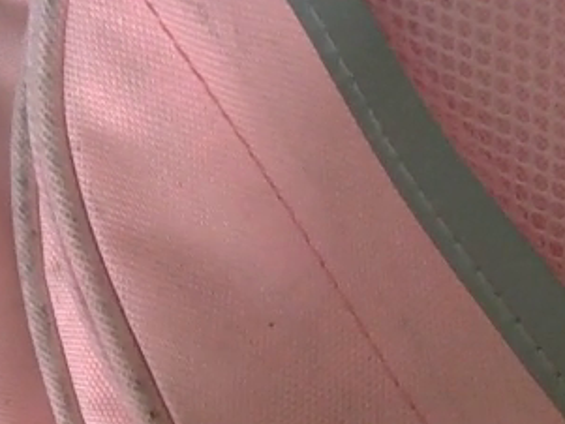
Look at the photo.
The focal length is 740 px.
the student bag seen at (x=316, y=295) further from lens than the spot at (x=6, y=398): No
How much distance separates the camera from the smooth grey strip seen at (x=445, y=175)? 3.3 inches
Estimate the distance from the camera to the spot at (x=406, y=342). 3.6 inches
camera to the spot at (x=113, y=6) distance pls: 4.3 inches
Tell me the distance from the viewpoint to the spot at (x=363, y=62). 3.4 inches
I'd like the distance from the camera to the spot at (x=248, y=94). 3.9 inches
